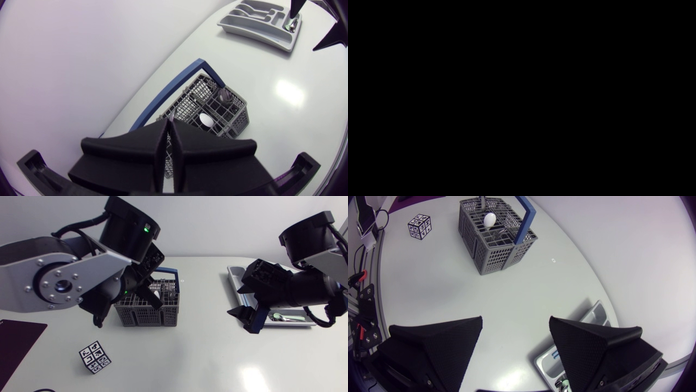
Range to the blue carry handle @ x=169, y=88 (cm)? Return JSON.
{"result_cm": 18.9}
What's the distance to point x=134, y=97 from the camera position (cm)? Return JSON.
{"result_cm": 70.5}
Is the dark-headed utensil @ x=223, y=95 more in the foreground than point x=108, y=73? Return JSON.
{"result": true}
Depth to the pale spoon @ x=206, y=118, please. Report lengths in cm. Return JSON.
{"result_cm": 20.7}
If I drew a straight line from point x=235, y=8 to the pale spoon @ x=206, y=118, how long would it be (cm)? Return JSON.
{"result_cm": 59.2}
